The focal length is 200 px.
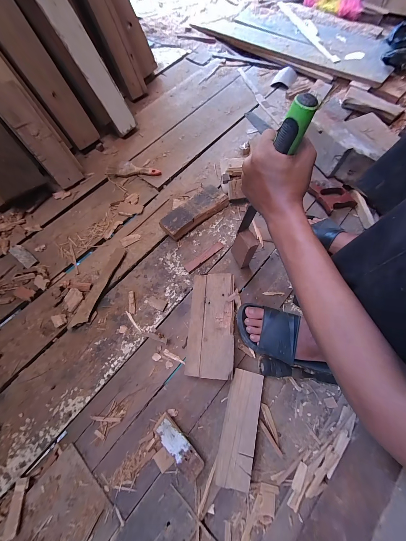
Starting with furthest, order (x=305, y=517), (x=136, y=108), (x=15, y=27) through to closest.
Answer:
1. (x=136, y=108)
2. (x=15, y=27)
3. (x=305, y=517)

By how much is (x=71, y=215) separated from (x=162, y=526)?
815 mm

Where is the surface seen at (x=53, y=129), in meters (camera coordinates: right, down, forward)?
(-0.498, -0.470, 0.666)

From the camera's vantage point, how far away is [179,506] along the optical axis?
37.9 cm

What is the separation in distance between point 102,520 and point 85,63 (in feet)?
3.87

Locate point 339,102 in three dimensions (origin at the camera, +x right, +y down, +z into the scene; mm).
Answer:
(543, -666, 792)

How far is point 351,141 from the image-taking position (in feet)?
2.00

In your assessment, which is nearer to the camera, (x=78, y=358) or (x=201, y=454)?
(x=201, y=454)

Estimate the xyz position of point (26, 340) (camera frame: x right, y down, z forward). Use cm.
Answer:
(-45.1, 18.0, 50.9)

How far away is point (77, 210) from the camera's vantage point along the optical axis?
678 mm

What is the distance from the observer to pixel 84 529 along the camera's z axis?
373mm

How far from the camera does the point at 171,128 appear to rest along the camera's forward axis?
80.3 cm

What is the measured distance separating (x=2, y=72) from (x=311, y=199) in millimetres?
991

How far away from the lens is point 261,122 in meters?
0.79

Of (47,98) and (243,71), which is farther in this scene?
(243,71)

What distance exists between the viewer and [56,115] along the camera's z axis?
68.4 cm

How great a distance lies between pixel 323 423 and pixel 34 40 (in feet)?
4.14

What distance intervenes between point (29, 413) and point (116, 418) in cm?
20.1

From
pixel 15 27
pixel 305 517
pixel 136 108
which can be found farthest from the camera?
pixel 136 108

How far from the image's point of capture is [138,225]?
0.64m

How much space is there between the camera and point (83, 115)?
0.71m

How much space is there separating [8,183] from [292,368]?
3.104 ft

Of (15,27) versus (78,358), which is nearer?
(78,358)
